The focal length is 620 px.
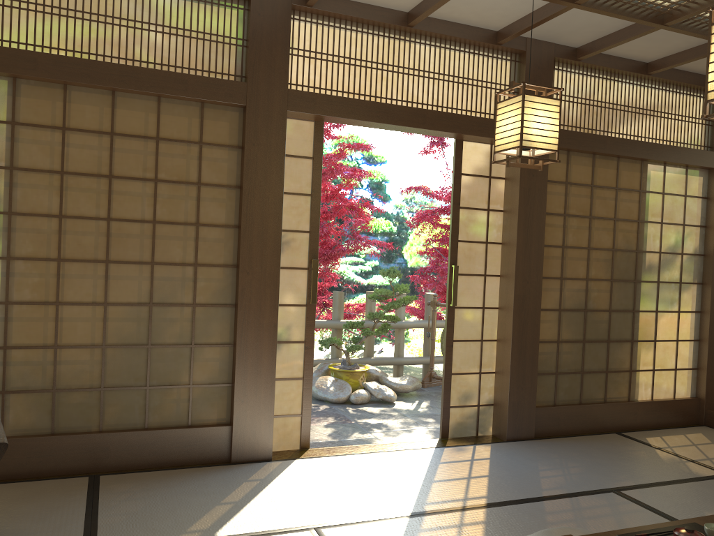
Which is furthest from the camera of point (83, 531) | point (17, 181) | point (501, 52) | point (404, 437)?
point (404, 437)

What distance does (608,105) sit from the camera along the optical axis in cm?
498

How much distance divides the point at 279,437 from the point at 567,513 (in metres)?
1.87

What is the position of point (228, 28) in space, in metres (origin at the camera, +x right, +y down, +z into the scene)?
(-0.80, -1.49, 3.85)

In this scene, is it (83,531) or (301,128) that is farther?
(301,128)

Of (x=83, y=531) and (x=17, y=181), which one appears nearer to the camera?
(x=83, y=531)

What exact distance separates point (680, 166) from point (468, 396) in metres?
2.72

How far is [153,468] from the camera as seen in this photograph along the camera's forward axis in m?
3.72

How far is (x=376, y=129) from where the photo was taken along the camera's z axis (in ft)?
35.9

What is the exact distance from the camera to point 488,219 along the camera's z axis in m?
4.72

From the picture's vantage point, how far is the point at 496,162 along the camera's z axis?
9.88 feet

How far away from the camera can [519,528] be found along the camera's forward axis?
309 centimetres

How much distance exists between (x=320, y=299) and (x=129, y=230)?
419 centimetres

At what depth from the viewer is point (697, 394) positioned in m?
5.44

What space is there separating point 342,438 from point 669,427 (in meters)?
2.80

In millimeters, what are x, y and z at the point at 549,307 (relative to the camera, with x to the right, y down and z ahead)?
(1506, 308, 4831)

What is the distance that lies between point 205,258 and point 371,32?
1895 millimetres

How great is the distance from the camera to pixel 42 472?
3.50 metres

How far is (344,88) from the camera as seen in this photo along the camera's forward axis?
4.14 metres

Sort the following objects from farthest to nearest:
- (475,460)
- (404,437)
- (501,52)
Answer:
(404,437)
(501,52)
(475,460)

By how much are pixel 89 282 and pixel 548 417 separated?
344 centimetres

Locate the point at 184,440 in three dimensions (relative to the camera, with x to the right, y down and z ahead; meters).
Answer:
(-1.06, 1.06, 3.79)

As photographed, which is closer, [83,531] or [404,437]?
[83,531]
